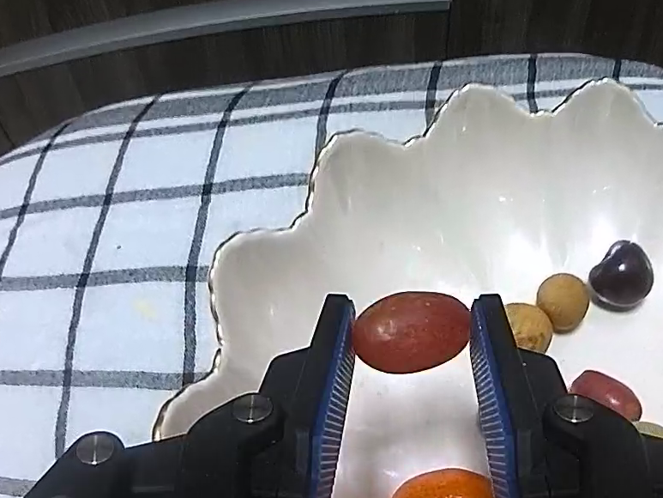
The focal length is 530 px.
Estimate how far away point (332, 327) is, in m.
0.105
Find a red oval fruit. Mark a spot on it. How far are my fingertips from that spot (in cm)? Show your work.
Where the fingertips would meet: pixel (410, 313), depth ≈ 13.1 cm
Red oval fruit: pixel (408, 330), depth ≈ 11.0 cm
Ahead = object depth - fingertip depth = 11.0 - 13.1 = -2.1 cm
Right of the fingertips ≈ 0.0 cm
Down from the fingertips ≈ -0.2 cm
Distance = √(ahead² + right² + down²) = √((-2.1)² + 0.0² + (-0.2)²) = 2.1 cm
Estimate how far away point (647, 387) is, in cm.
19.2
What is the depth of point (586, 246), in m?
0.232
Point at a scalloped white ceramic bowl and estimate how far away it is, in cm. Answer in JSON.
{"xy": [589, 159], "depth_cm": 22.9}
